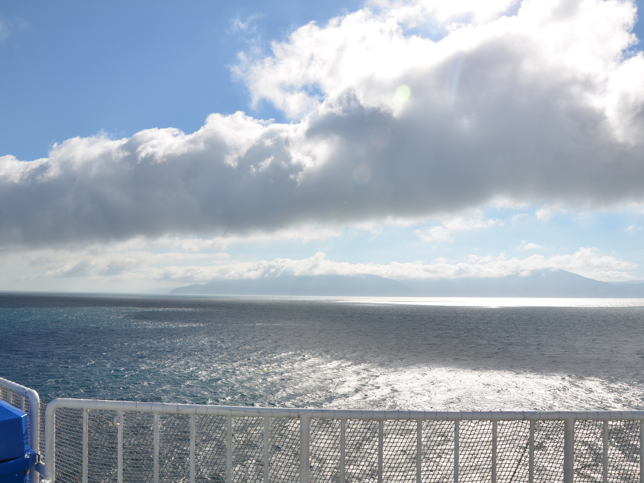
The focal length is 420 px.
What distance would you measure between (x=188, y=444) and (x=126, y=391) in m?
10.9

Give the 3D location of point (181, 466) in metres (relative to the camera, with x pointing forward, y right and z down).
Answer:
(11.62, -3.86, 6.21)

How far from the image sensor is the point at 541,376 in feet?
95.0

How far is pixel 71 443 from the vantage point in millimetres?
10658

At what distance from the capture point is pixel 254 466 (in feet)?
37.6

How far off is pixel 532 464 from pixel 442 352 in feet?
132

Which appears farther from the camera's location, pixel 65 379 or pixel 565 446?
pixel 65 379

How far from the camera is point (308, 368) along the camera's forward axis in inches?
1171

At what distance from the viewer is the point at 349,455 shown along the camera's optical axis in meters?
10.4

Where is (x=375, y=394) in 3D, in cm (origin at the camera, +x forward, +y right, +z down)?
(2182, 280, 795)

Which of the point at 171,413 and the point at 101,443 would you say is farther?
the point at 101,443

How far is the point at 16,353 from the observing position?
3681cm

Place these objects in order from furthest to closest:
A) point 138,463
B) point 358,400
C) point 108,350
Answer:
point 108,350
point 358,400
point 138,463

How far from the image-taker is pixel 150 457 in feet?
39.5

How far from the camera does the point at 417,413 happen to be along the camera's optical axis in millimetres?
3368

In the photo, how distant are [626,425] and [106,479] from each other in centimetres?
1152

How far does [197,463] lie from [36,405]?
9725mm

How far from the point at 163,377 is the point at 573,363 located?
106 feet

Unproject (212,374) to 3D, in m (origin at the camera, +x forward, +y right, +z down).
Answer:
(27.20, -7.07, 8.62)

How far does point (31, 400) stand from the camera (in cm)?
362

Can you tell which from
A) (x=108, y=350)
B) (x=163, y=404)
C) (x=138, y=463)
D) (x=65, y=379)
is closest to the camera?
(x=163, y=404)

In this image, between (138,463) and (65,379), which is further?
(65,379)

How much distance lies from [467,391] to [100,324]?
69.0 meters
